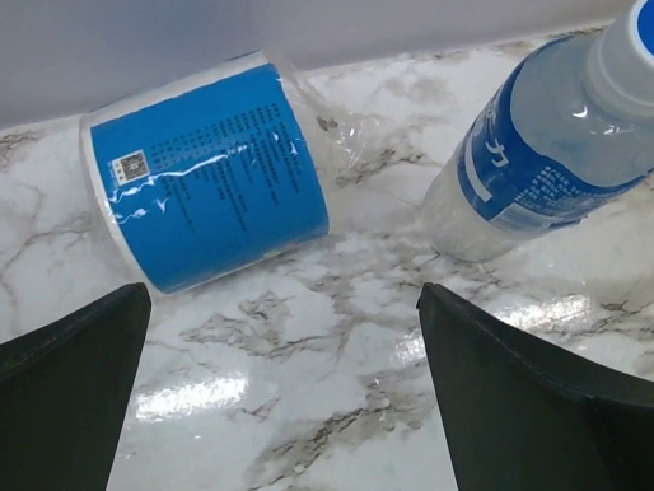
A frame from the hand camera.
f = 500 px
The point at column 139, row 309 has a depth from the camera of 6 inches.
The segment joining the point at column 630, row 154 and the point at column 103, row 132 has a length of 9 inches.
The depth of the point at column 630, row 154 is 7 inches.
